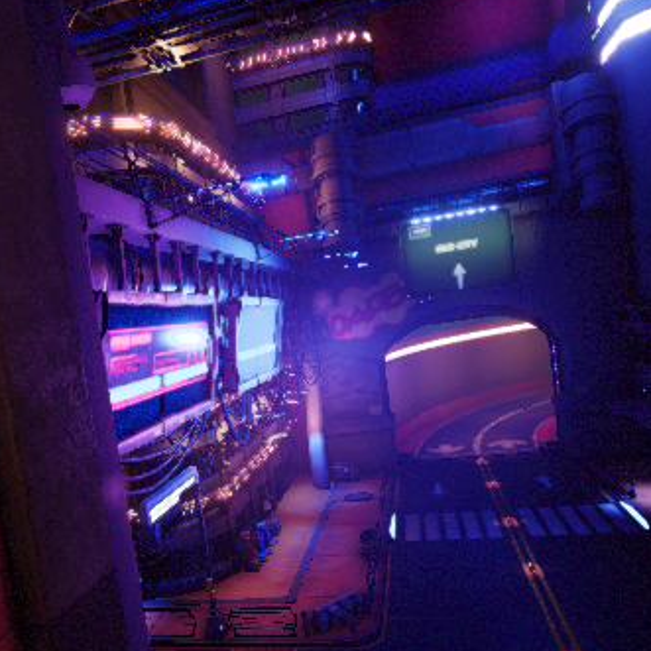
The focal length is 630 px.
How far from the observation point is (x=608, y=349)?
47.3 m

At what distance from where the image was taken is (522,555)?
103 feet

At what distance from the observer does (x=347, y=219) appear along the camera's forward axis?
45608 millimetres

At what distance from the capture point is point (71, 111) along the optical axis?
12073 millimetres

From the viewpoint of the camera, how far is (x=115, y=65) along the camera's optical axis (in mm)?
25646

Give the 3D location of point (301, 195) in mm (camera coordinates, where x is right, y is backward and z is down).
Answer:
(-2248, -51657, -10117)

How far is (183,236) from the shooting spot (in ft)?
54.3

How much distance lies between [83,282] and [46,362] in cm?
350

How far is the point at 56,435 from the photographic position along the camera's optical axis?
529 centimetres

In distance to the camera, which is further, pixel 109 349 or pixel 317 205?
pixel 317 205

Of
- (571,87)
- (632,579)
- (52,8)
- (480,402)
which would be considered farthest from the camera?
(480,402)

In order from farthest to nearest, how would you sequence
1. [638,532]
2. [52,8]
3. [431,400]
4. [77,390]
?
[431,400] > [638,532] > [52,8] > [77,390]

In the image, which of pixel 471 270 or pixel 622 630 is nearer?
pixel 622 630

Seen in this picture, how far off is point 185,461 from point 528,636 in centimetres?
1671

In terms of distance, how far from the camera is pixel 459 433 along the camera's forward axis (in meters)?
61.9

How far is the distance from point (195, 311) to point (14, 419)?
11176 mm

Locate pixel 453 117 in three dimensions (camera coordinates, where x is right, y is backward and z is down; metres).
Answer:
(8.95, -50.12, -15.09)

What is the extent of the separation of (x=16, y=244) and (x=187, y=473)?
2022cm

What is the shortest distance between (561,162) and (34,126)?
45842mm

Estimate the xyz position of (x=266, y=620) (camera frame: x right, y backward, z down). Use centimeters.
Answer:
(-260, -2603, 1279)

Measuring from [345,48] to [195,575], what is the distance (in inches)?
1871

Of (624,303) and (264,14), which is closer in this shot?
(264,14)

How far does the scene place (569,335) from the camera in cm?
4763
